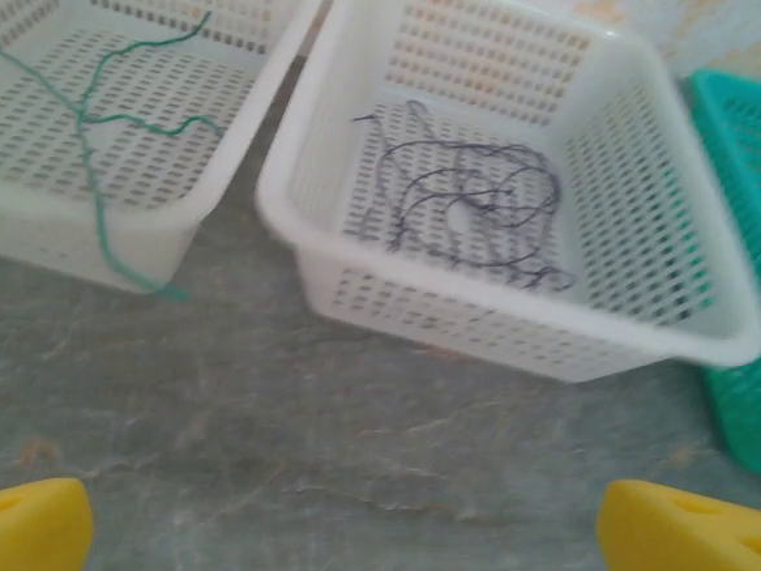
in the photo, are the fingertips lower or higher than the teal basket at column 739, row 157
The fingertips are lower in the photo.
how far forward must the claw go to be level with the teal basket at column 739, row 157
29.4 cm in the pointing direction.
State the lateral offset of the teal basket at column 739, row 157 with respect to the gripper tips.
Probably 26.9 cm right.
